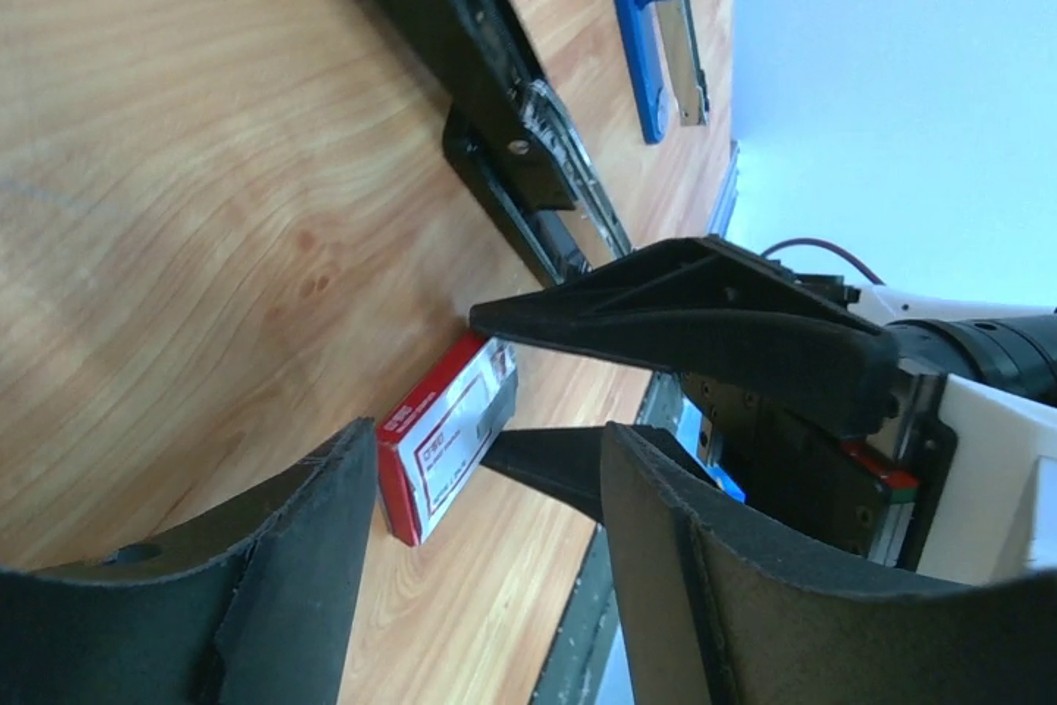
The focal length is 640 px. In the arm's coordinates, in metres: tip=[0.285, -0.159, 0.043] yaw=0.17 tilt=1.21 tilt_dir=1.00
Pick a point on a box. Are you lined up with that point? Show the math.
Box: at (444, 442)
Going straight down, the gripper lands at: (351, 412)
Offset right in the image ≈ 0.031 m
Offset up in the image ≈ -0.013 m
Image right, in the arm's axes = (cos(yaw), sin(yaw)) = (cos(0.17), sin(0.17)) = (0.986, 0.169)
Image up, in the arm's axes = (-sin(yaw), cos(yaw)) = (-0.169, 0.986)
Move = offset right × image right + offset up × image up = 0.031 × (0.986, 0.169) + (-0.013) × (-0.169, 0.986) = (0.033, -0.008) m
Goal = tip + move = (0.285, -0.159) + (0.033, -0.008) = (0.318, -0.167) m
Distance to move = √(0.033² + (-0.008)²) = 0.034 m
Lined up (within 0.02 m)? 0.034 ≥ 0.02, so no
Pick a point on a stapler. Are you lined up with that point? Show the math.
Stapler: at (520, 140)
Going straight down, the gripper lands at: (351, 412)
Offset right in the image ≈ 0.046 m
Offset up in the image ≈ 0.076 m
Image right, in the arm's axes = (cos(yaw), sin(yaw)) = (cos(0.17), sin(0.17)) = (0.986, 0.169)
Image up, in the arm's axes = (-sin(yaw), cos(yaw)) = (-0.169, 0.986)
Move = offset right × image right + offset up × image up = 0.046 × (0.986, 0.169) + 0.076 × (-0.169, 0.986) = (0.033, 0.083) m
Goal = tip + move = (0.285, -0.159) + (0.033, 0.083) = (0.318, -0.076) m
Distance to move = √(0.033² + 0.083²) = 0.089 m
Lined up (within 0.02 m)? 0.089 ≥ 0.02, so no
